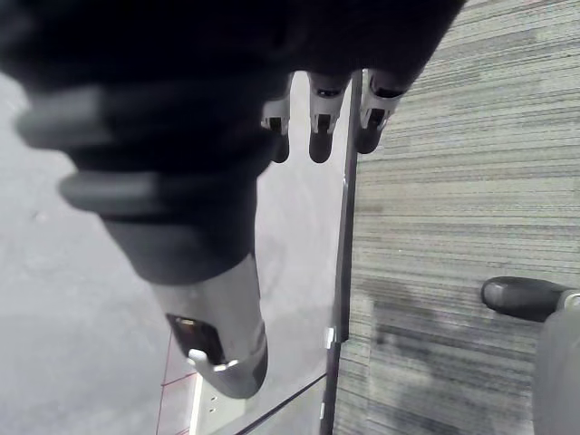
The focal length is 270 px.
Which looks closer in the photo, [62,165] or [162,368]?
[62,165]

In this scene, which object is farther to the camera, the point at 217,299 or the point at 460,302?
the point at 460,302

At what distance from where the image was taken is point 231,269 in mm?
60

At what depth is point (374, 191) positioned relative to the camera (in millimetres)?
636

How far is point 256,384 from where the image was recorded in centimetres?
9.0

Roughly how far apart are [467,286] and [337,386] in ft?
1.102

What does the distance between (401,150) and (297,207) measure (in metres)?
0.339

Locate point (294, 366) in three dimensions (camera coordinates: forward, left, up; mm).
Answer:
(447, -17, -228)

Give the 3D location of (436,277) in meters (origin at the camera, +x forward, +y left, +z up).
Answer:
(0.541, -0.303, -0.100)

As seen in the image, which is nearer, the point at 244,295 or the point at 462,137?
the point at 244,295

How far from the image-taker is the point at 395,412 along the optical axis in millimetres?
530

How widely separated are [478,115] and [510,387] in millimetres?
519

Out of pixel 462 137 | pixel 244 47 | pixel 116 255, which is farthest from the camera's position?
pixel 462 137

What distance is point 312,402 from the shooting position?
514 mm

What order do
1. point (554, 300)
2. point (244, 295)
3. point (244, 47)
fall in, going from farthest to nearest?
point (554, 300) > point (244, 295) > point (244, 47)

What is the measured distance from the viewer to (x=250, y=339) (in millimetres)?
75

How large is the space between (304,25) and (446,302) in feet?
1.959

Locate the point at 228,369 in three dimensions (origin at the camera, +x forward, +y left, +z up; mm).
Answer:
(74, 15, -39)

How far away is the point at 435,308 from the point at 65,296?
0.576 metres

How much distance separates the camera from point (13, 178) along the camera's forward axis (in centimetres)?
15.6

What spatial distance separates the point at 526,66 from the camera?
1.768ft

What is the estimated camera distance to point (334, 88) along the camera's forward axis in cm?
11.4

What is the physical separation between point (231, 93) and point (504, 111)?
27.65 inches
